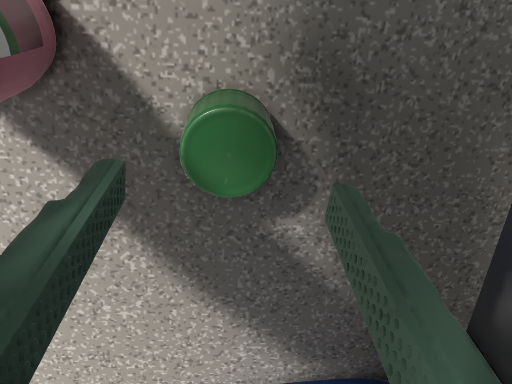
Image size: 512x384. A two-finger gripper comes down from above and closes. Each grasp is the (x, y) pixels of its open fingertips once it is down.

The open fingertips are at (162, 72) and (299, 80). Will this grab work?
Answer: No

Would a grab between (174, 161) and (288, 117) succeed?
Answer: Yes

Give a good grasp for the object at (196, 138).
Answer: [[164, 133], [293, 139]]

